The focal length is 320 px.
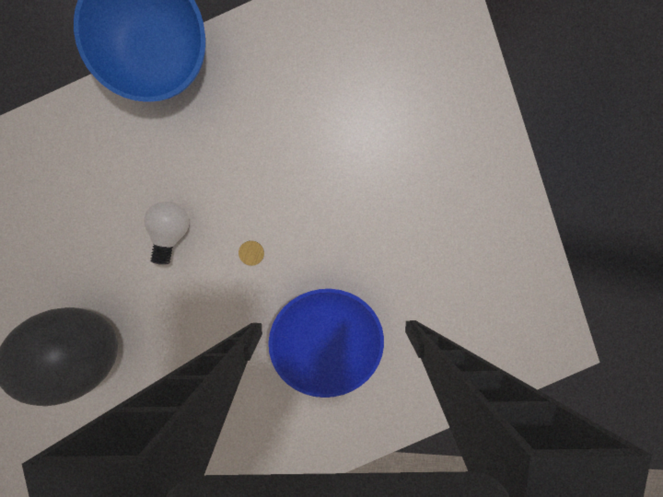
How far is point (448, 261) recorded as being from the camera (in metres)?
0.268

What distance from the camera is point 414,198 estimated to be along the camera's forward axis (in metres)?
0.258

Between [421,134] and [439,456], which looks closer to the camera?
[421,134]

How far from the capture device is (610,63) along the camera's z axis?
25.2 centimetres

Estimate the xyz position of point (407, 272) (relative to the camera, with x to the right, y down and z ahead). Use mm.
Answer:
(64, 21, 268)

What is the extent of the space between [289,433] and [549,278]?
0.266 meters

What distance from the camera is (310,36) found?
0.236 metres

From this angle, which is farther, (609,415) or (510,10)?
(609,415)

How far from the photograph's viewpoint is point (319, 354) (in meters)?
0.270

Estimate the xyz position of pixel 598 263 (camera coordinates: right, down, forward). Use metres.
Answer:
(0.233, 0.013, 0.277)

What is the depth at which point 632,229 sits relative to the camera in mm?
274

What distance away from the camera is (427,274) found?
0.269 metres

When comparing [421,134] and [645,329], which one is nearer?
[421,134]

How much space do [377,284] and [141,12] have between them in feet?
0.869

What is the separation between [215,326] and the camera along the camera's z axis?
0.266 m

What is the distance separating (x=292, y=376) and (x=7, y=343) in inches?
7.40

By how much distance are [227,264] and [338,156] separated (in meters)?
0.125

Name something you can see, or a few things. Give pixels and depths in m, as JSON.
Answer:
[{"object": "bowl", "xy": [326, 342], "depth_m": 0.269}, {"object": "bulb", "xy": [165, 229], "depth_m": 0.224}, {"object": "coin", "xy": [250, 253], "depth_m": 0.256}, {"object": "ball", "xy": [57, 356], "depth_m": 0.202}]
